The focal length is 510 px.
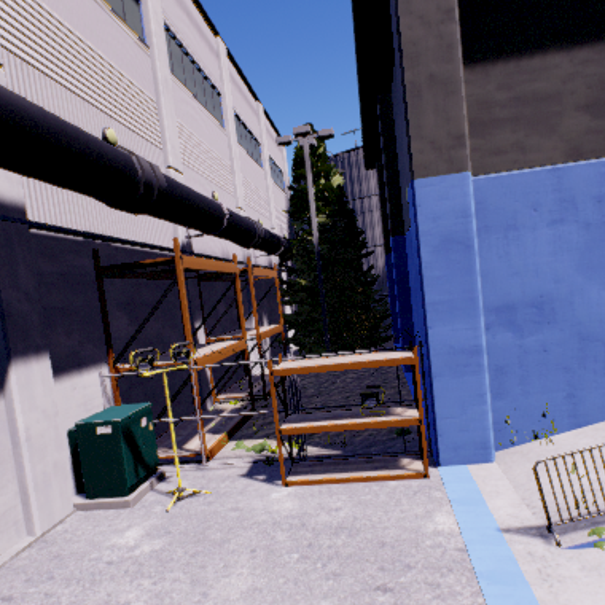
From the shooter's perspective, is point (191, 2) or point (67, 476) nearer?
point (67, 476)

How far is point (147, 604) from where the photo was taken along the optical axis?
566cm

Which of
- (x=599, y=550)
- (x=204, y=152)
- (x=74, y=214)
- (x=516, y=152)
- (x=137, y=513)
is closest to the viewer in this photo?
(x=599, y=550)

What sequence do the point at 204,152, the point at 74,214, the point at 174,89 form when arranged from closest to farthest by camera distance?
1. the point at 74,214
2. the point at 174,89
3. the point at 204,152

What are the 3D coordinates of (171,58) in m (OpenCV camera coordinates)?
(-4.40, -8.11, 17.77)

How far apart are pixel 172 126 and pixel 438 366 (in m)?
11.7

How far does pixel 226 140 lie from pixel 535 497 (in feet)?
66.3

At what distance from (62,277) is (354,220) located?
16.3 m

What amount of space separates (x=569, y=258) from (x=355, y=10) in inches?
322

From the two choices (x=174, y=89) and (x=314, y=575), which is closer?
(x=314, y=575)

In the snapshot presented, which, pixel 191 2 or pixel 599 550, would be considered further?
pixel 191 2

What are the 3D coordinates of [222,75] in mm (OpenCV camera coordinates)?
(-3567, -9969, 23485)

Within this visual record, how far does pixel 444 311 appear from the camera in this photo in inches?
347

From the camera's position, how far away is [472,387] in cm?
879

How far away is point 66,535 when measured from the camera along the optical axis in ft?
25.6

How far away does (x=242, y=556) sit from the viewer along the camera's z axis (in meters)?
6.53

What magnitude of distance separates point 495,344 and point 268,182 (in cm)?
2426

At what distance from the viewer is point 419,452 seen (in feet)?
32.4

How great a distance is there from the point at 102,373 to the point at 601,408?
31.8 ft

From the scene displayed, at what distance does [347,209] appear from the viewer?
23.7 metres

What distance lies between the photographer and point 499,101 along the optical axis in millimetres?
9112

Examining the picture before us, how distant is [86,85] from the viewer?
11677 millimetres

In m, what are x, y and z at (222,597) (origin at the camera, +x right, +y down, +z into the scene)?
(-0.92, 3.42, 5.62)
